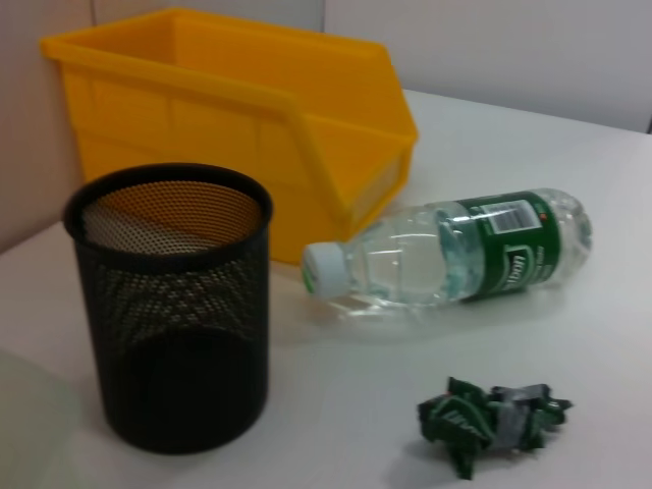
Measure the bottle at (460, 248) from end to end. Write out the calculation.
Physical size ≈ 18.1 cm
Edge pixels: (303, 277), (590, 226)
Apparent size = √((590 - 303)² + (277 - 226)²) = 291 px
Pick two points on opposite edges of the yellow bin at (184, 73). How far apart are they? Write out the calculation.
Physical size ≈ 24.0 cm
Edge pixels: (68, 105), (407, 166)
Apparent size = √((407 - 68)² + (166 - 105)²) = 344 px
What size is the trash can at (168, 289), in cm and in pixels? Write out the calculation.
Physical size ≈ 13.0 cm
Edge pixels: (168, 164), (168, 453)
Apparent size = 453 - 164 = 289 px
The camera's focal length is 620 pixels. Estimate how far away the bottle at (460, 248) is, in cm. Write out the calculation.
Distance from the camera = focal length × physical size / apparent size = 620 × 18.1 / 291 = 38.6 cm
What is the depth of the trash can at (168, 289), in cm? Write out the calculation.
Distance from the camera = focal length × physical size / apparent size = 620 × 13.0 / 289 = 27.9 cm
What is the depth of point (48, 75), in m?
0.411
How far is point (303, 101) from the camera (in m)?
0.481
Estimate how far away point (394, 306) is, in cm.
37.9
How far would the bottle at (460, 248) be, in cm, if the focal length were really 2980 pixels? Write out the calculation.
Distance from the camera = focal length × physical size / apparent size = 2980 × 18.1 / 291 = 185.4 cm
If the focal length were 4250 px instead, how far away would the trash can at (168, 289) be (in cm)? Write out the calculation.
Distance from the camera = focal length × physical size / apparent size = 4250 × 13.0 / 289 = 191.2 cm
